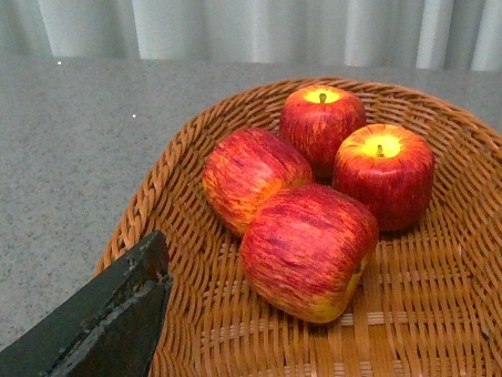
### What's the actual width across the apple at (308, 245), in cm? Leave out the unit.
6.2

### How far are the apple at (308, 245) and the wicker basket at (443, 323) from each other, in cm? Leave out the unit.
9.6

